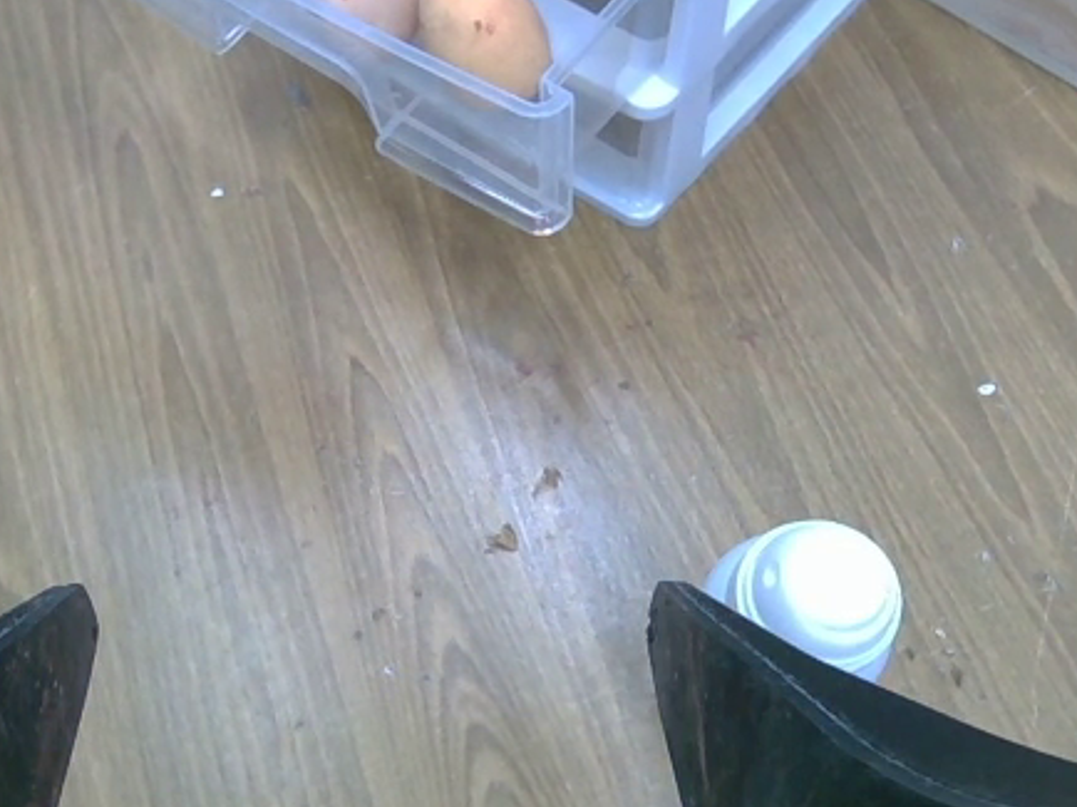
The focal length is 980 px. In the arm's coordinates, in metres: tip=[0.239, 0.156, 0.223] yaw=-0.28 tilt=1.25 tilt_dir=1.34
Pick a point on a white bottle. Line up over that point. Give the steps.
White bottle: pixel (815, 584)
Where the gripper would land: (472, 755)
Gap right in the picture ≈ 0.081 m
Gap up in the picture ≈ 0.015 m
Picture right, in the arm's axes = (cos(yaw), sin(yaw)) = (cos(-0.28), sin(-0.28)) = (0.961, -0.276)
Picture up, in the arm's axes = (-sin(yaw), cos(yaw)) = (0.276, 0.961)
Move = gap right * picture right + gap up * picture up = 0.081 * (0.961, -0.276) + 0.015 * (0.276, 0.961) = (0.082, -0.008) m
Target = tip + move = (0.239, 0.156) + (0.082, -0.008) = (0.321, 0.148) m
Length of the move = sqrt(0.082^2 + (-0.008)^2) = 0.082 m
Lined up to begin with (within 0.02 m)? 0.082 >= 0.02, so no
